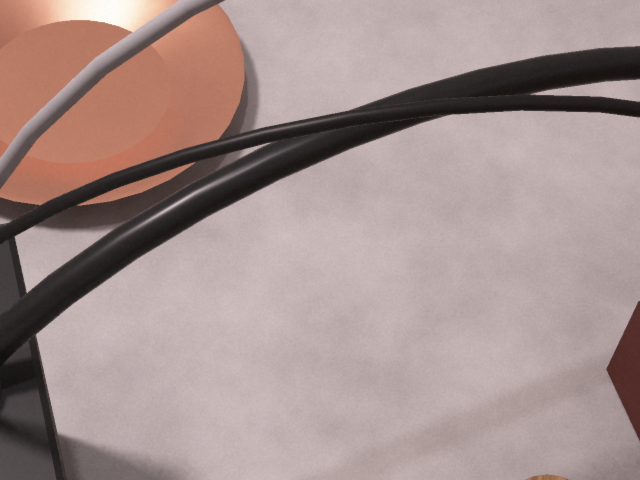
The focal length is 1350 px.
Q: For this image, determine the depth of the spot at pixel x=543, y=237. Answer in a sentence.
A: The spot at pixel x=543, y=237 has a depth from the camera of 24.0 in.
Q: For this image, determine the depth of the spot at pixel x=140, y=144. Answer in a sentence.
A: The spot at pixel x=140, y=144 has a depth from the camera of 24.4 in.
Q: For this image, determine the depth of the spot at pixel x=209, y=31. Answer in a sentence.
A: The spot at pixel x=209, y=31 has a depth from the camera of 25.6 in.
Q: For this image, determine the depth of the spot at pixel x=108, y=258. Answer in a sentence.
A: The spot at pixel x=108, y=258 has a depth from the camera of 14.5 in.
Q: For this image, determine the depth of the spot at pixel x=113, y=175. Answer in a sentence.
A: The spot at pixel x=113, y=175 has a depth from the camera of 11.7 in.
